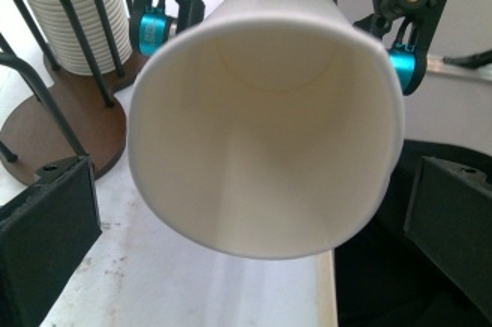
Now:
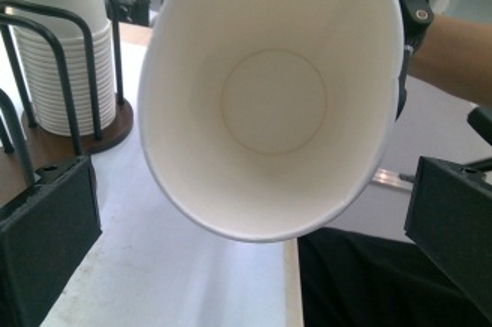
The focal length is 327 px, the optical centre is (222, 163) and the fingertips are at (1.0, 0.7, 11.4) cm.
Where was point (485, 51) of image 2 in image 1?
out of view
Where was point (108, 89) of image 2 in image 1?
[121, 20]
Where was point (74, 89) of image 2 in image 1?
[86, 29]
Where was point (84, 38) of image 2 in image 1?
out of view
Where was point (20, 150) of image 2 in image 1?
[48, 102]
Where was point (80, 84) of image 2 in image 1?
[92, 23]
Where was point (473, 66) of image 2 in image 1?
out of view
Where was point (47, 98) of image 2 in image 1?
[62, 41]
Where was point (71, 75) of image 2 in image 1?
[80, 15]
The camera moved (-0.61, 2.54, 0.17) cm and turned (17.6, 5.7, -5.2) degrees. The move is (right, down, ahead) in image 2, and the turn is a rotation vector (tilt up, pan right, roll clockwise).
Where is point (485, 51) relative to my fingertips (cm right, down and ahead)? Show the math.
Match in image 1: out of view, so can't triangulate
Depth by eye ~ 25.7 cm
Right of the camera ~ 20.9 cm
Down from the camera ~ -8.9 cm
From the fingertips = (right, down, depth) - fingertips = (20.9, -8.9, 25.7) - (1.0, 0.7, 11.4) = (19.9, -9.6, 14.3) cm
Is that point where the fingertips would close? no
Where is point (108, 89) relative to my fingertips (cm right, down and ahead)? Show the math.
Match in image 1: (121, 20)
Lens distortion: small
With the camera's turn undone = (121, 20) rotated by (-17.6, -5.7, 5.2) degrees = (103, 116)
Disparity in y = 116 - 89 = 27 px
Pixels from centre = 116 - 163 = -47 px
Depth = (focal length * move down - pixels from centre * move ahead) / disparity = (327 * 2.54 - (-47) * 0.17) / 27 = (830.58 - (-7.99)) / 27 = 838.57 / 27 = 31.1 cm
Right of the camera = (x - centre x) * depth / focal length = (108 - 222) * 31.1 / 327 = -10.8 cm
Down from the camera = (y - centre y) * depth / focal length = (89 - 163) * 31.1 / 327 = -7.0 cm
From the fingertips = (right, down, depth) - fingertips = (-10.8, -7.0, 31.1) - (1.0, 0.7, 11.4) = (-11.8, -7.7, 19.7) cm
Is that point where the fingertips would close? no
